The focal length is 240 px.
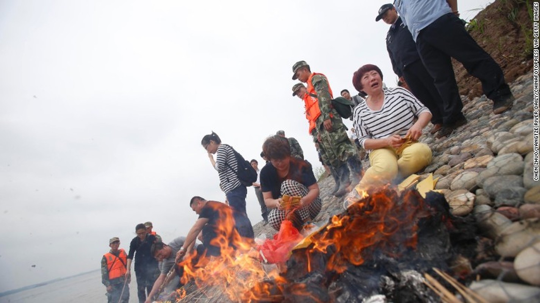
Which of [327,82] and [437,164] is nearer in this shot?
[437,164]

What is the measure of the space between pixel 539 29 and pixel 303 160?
393 centimetres

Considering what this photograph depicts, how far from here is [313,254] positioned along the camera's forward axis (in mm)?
1925

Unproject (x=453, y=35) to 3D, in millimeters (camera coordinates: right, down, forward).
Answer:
(2258, -1425, 3002)

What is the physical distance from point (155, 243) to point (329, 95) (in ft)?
17.6

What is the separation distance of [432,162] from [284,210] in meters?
2.04

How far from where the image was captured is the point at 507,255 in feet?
3.98

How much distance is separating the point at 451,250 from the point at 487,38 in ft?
20.7

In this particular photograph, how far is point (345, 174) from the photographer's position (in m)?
5.04

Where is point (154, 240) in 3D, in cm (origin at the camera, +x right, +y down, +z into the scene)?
(-324, 250, 683)

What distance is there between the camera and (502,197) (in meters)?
1.54

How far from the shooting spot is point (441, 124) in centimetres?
406

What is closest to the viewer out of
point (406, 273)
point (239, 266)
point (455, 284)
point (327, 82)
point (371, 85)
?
point (455, 284)

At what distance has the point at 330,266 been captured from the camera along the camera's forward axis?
69.5 inches

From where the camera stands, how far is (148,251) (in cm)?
677

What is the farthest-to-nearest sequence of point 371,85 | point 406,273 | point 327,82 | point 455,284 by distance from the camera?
point 327,82, point 371,85, point 406,273, point 455,284

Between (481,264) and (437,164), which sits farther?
(437,164)

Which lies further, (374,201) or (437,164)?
(437,164)

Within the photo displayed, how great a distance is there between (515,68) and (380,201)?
384 cm

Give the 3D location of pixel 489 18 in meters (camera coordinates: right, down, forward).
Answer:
(5.41, -3.28, 6.02)

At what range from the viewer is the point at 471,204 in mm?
1676

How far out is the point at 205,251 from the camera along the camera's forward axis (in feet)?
17.5

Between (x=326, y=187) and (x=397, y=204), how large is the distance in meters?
7.12
